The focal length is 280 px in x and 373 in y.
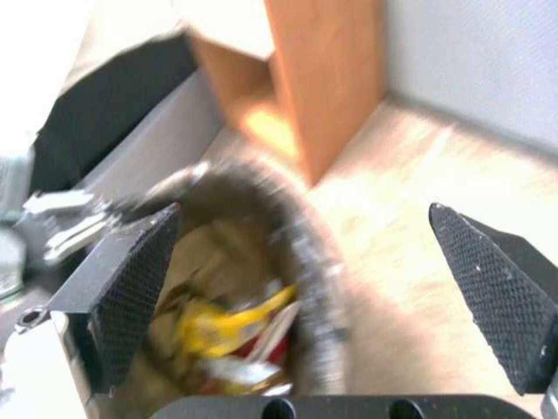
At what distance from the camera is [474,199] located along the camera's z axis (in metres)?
0.573

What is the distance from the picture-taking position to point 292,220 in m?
0.315

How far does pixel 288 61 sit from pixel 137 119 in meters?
0.491

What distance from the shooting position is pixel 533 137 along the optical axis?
1.881ft

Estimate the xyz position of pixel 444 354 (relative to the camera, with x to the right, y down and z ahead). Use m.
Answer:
(0.270, 0.180, 0.460)

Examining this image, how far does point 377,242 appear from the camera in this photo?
23.64 inches

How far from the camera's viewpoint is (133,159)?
79.6 cm

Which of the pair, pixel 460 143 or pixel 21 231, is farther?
pixel 460 143

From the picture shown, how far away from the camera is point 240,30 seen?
1.861 ft

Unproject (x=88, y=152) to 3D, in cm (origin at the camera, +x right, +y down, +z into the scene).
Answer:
(-50.1, -11.0, 73.5)

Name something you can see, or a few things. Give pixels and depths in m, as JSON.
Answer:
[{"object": "trash bin", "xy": [314, 245], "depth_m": 0.301}]

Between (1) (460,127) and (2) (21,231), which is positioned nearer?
(2) (21,231)

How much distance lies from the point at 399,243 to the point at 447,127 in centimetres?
27.8

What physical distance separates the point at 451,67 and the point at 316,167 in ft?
1.119

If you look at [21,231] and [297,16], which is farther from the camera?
[297,16]

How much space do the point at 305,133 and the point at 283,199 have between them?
35.7cm

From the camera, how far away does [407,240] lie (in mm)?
580

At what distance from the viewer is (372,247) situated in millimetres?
600
